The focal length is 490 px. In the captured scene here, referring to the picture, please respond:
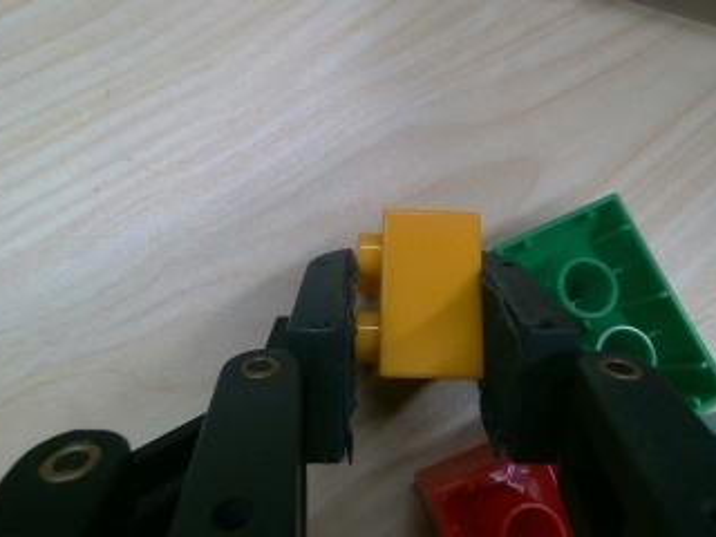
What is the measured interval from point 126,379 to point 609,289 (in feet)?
0.362

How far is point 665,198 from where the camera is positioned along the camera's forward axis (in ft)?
0.431

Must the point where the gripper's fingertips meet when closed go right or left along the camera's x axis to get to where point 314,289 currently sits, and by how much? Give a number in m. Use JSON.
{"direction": "left", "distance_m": 0.020}

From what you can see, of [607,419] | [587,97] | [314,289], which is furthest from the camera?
[587,97]

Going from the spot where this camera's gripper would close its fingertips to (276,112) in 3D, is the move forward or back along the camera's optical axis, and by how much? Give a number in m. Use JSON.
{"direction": "forward", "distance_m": 0.018}

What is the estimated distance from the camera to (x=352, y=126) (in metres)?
0.132

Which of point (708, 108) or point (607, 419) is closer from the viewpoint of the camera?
point (607, 419)

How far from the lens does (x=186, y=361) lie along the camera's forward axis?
116 millimetres

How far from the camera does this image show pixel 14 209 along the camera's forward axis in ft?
0.401

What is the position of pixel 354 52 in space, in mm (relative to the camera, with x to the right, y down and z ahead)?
(-1, -61, 137)

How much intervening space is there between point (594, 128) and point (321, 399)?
111 millimetres

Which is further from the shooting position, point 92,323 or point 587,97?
point 587,97

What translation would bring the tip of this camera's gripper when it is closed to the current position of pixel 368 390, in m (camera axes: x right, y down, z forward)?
(-0.010, 0.022, 0.004)

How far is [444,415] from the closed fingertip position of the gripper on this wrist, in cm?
2.9

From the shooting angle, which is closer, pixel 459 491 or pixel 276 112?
pixel 459 491

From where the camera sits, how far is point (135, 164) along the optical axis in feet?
0.414

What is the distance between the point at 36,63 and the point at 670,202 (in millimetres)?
176

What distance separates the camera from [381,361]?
8.5 cm

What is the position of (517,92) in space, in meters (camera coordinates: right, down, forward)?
(0.045, -0.050, 0.136)

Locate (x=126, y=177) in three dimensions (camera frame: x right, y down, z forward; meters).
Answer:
(-0.059, -0.023, 0.125)

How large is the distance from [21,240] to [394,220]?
0.094 meters

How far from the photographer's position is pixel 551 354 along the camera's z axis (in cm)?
6.9

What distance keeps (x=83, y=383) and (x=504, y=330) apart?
0.096 meters

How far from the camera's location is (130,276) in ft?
0.393

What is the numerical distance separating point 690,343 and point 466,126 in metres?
0.076

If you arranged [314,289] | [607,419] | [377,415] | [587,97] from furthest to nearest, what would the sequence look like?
[587,97] → [377,415] → [314,289] → [607,419]

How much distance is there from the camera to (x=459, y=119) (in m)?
0.134
